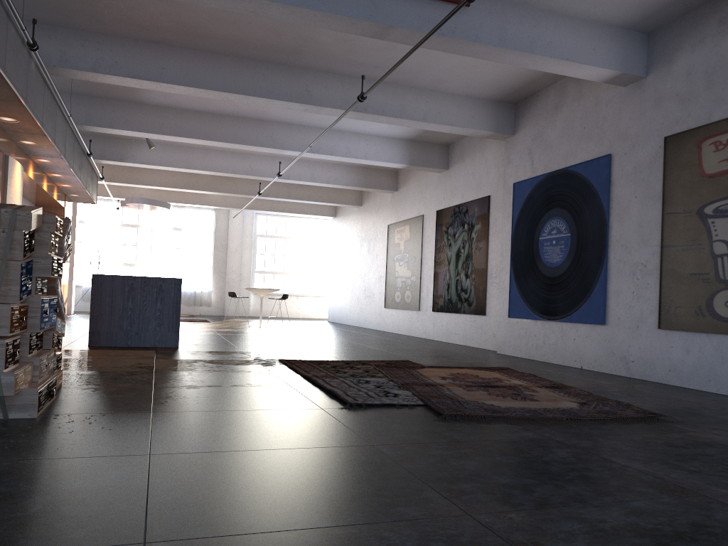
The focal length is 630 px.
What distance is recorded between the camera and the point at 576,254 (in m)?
8.30

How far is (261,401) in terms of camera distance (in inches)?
180

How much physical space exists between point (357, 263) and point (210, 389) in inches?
529

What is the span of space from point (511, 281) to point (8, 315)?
7.49 m

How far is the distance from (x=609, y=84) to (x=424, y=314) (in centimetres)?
680

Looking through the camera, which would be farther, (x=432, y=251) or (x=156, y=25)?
(x=432, y=251)

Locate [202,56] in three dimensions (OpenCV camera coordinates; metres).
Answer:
(-2.49, -3.05, 8.34)

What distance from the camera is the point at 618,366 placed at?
24.5ft

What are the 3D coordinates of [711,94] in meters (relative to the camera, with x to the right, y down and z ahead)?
(3.25, -1.95, 6.39)

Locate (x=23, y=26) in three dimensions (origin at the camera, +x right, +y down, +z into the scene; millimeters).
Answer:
(-3536, -2500, 6051)

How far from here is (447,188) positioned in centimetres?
1275

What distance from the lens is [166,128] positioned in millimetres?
10899

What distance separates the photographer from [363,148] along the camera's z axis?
12.1 metres

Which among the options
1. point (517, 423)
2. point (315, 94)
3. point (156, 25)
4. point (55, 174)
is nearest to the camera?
point (517, 423)

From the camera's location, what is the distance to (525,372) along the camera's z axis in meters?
7.37

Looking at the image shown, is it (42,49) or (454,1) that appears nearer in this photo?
(454,1)

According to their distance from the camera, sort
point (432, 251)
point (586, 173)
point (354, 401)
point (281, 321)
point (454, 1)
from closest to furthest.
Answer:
point (354, 401), point (454, 1), point (586, 173), point (432, 251), point (281, 321)

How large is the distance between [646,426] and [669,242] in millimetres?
3239

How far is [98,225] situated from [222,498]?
20854 millimetres

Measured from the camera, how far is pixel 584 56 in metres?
6.97

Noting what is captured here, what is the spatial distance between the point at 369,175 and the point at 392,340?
4767 mm

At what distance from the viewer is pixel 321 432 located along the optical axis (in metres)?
3.59

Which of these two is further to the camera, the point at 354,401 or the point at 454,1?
the point at 454,1
